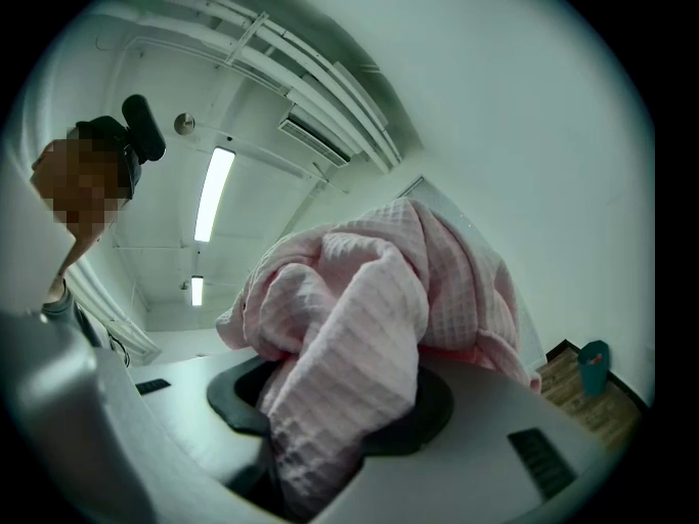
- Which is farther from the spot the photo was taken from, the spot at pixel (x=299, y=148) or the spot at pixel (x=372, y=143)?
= spot at pixel (x=299, y=148)
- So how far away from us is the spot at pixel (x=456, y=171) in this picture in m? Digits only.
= 1.19
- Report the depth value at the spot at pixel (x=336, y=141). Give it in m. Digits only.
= 1.40
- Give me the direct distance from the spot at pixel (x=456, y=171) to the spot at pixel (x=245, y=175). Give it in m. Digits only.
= 2.51
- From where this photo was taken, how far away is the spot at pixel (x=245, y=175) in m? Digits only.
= 1.75
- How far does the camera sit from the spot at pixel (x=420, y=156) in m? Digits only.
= 1.50
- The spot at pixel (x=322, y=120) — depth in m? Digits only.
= 1.12
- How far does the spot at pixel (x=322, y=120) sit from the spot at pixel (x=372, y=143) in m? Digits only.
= 0.62
